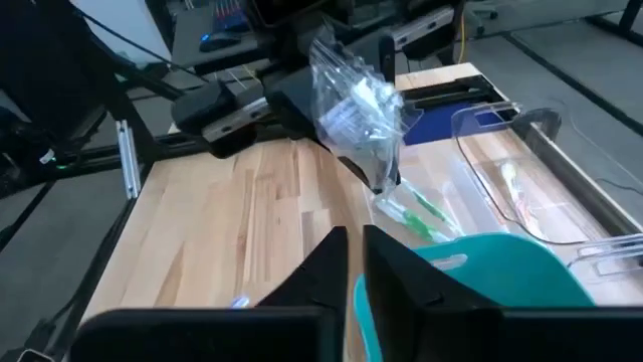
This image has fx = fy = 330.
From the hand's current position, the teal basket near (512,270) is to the right.
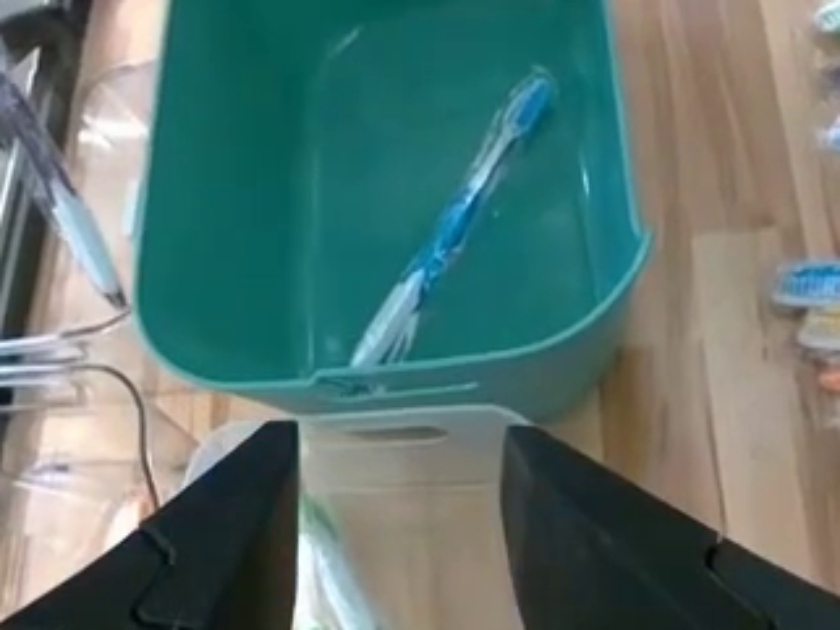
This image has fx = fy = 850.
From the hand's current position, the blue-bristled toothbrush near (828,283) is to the right.
